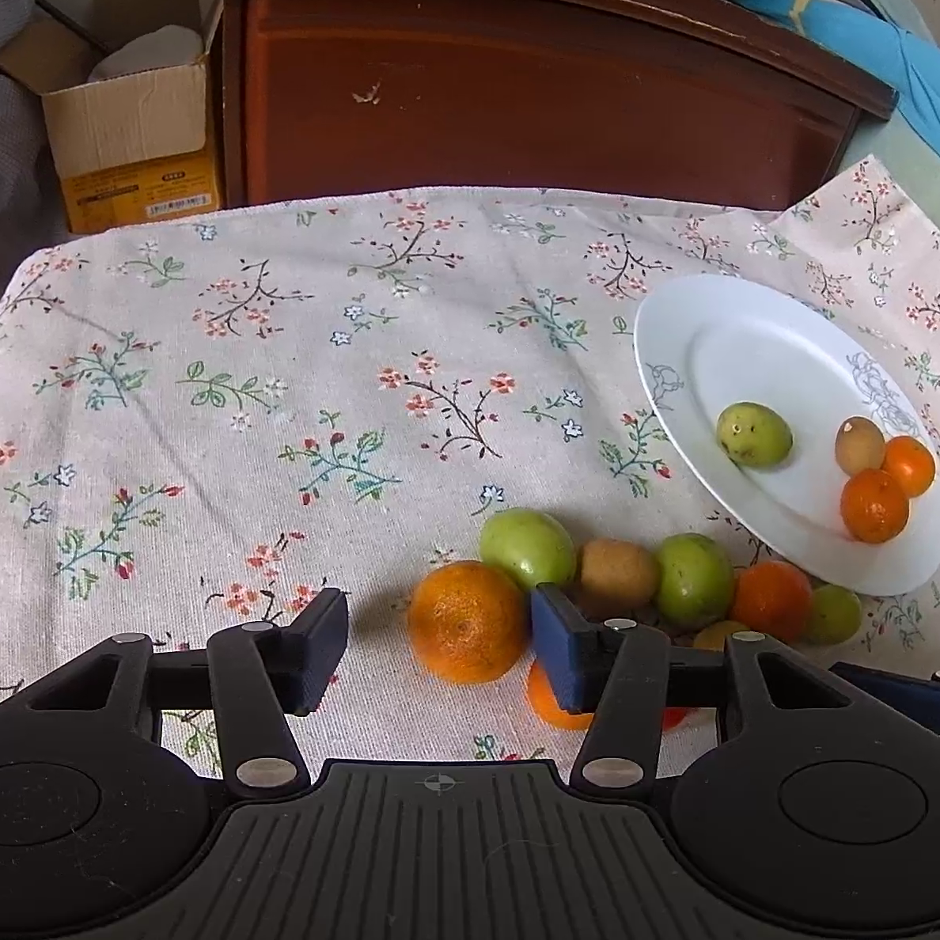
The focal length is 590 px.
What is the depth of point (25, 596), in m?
0.15
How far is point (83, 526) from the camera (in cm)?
17.6
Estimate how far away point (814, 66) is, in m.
0.27
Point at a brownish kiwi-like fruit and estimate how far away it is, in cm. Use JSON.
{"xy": [618, 574], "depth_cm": 17.4}
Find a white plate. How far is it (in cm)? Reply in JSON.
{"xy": [714, 341], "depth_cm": 28.5}
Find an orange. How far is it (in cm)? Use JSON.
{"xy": [468, 616], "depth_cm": 15.3}
